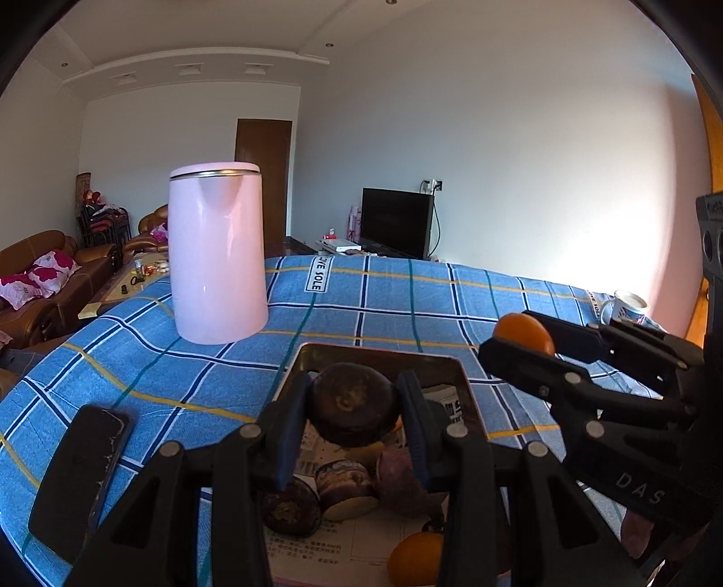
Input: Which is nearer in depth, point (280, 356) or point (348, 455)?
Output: Point (348, 455).
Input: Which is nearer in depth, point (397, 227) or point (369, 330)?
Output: Point (369, 330).
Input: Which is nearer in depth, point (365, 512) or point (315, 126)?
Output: Point (365, 512).
